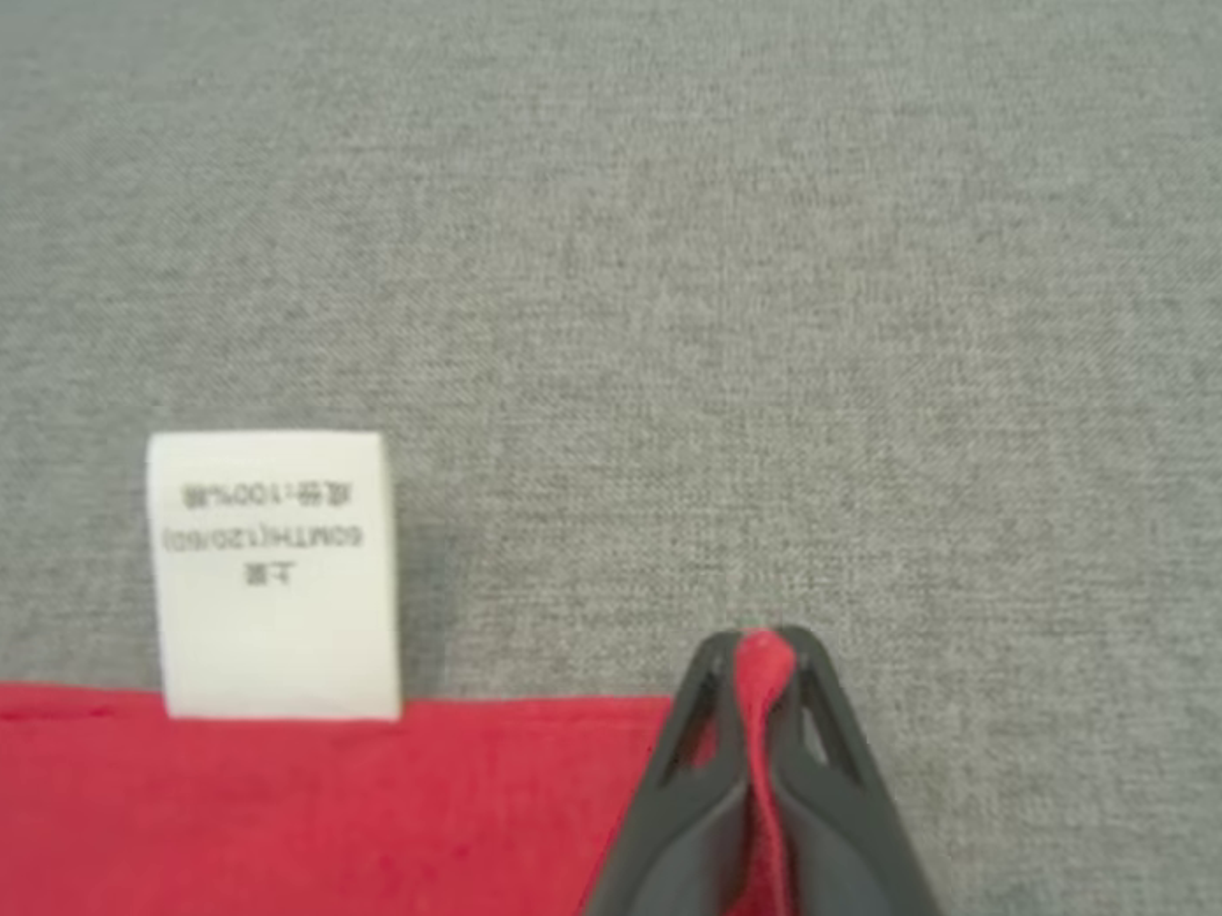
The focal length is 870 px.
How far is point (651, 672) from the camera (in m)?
0.105
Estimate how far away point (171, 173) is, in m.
0.148
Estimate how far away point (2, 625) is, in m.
0.110
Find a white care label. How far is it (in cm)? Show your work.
Location: (269, 498)
Edges: (269, 430), (276, 719)
Apparent size = √((276 - 269)² + (719 - 430)²) = 289 px
Actual size ≈ 3.3 cm
Depth = focal length × actual size / apparent size = 870 × 3.3 / 289 = 9.9 cm
